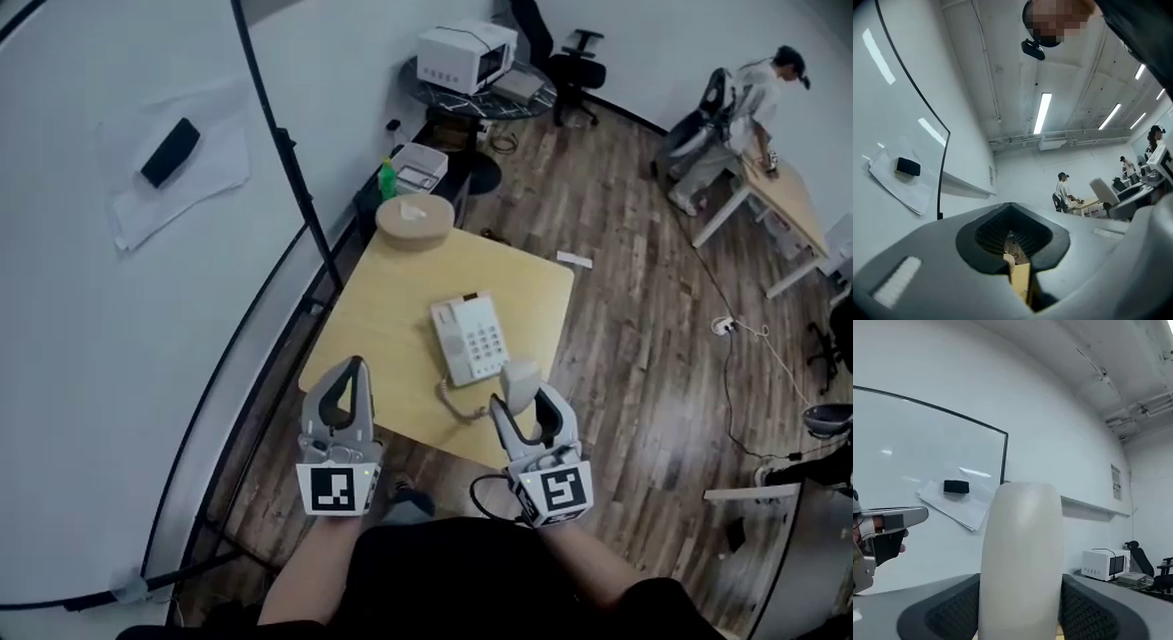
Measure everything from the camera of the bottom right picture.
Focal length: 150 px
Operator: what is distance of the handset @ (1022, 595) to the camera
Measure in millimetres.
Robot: 67 millimetres or so.
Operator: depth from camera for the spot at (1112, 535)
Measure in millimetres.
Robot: I'd estimate 1996 millimetres.
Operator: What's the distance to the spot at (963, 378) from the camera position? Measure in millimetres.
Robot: Around 1024 millimetres.
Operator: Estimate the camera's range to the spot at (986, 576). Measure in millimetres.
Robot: Approximately 77 millimetres.
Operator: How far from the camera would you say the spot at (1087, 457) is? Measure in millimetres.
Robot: The camera is 1726 millimetres from the spot at (1087, 457).
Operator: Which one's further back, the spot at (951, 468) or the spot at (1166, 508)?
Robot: That would be the spot at (1166, 508).
